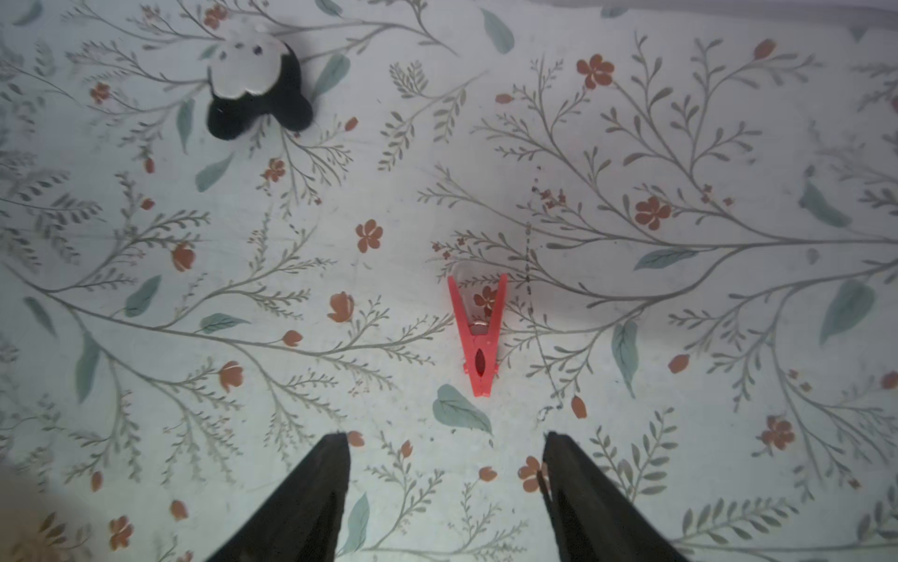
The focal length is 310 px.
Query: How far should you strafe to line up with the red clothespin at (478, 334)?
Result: 1.6 centimetres to the right
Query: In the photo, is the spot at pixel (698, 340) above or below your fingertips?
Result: above
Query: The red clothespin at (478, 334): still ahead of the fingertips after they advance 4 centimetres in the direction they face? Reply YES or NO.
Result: YES
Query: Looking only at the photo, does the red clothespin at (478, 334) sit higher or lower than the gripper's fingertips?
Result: higher
